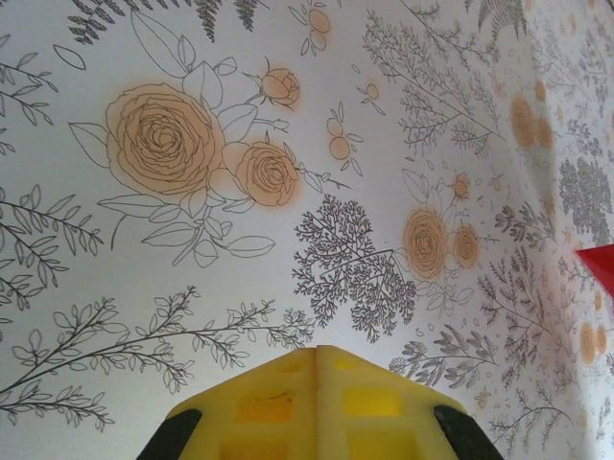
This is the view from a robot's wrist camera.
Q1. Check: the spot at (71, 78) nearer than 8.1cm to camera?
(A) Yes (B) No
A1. B

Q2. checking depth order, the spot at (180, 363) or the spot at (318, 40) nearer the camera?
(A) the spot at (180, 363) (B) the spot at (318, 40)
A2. A

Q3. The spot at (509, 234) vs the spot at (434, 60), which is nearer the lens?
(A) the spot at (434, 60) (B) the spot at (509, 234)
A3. A

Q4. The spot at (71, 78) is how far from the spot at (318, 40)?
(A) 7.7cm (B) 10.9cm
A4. B

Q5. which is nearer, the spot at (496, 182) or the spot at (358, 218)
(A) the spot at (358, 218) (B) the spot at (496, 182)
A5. A

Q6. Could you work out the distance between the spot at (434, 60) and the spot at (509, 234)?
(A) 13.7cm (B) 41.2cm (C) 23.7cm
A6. A

